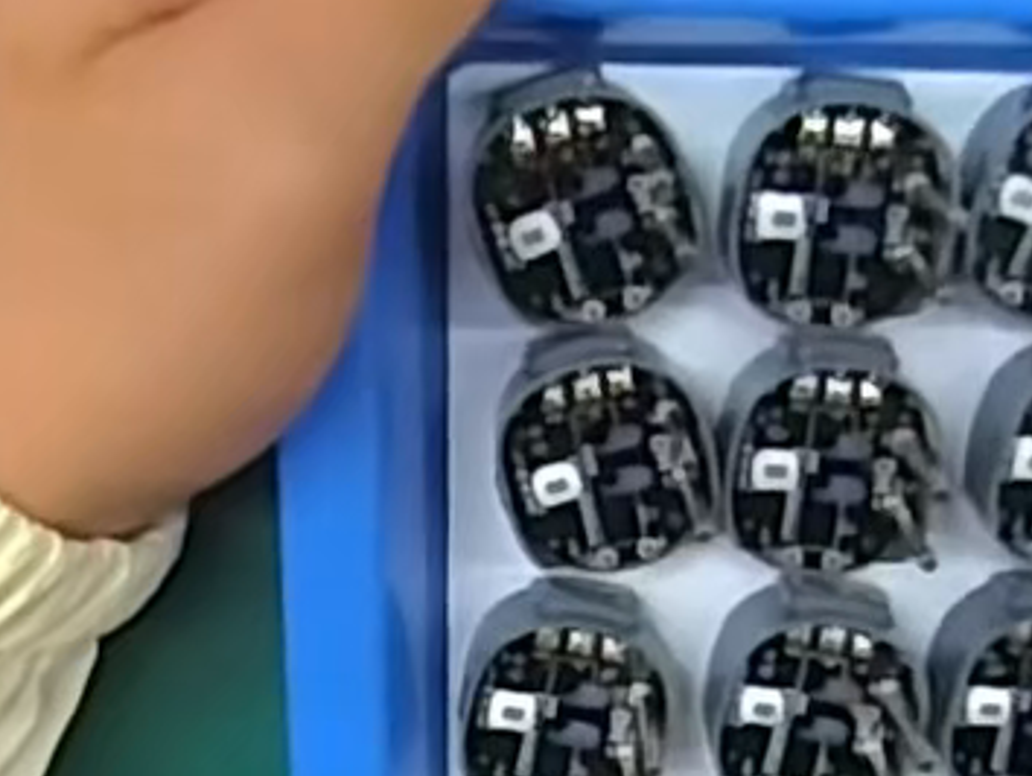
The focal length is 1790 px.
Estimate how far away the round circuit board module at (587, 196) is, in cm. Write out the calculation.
Edges: (585, 70), (585, 324)
Actual span ~ 2.9 cm
Span in pixels = 324 - 70 = 254 px
Distance from the camera = focal length * actual span / span in pixels = 1790 * 2.9 / 254 = 20.4 cm
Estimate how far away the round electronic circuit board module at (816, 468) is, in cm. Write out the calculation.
Edges: (829, 333), (829, 574)
Actual span ~ 2.8 cm
Span in pixels = 574 - 333 = 241 px
Distance from the camera = focal length * actual span / span in pixels = 1790 * 2.8 / 241 = 20.8 cm
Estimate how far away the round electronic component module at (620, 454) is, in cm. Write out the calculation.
Edges: (603, 334), (603, 574)
Actual span ~ 2.8 cm
Span in pixels = 574 - 334 = 240 px
Distance from the camera = focal length * actual span / span in pixels = 1790 * 2.8 / 240 = 20.9 cm
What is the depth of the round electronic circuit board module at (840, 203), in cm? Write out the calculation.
Edges: (840, 78), (840, 329)
Actual span ~ 2.9 cm
Span in pixels = 329 - 78 = 251 px
Distance from the camera = focal length * actual span / span in pixels = 1790 * 2.9 / 251 = 20.7 cm
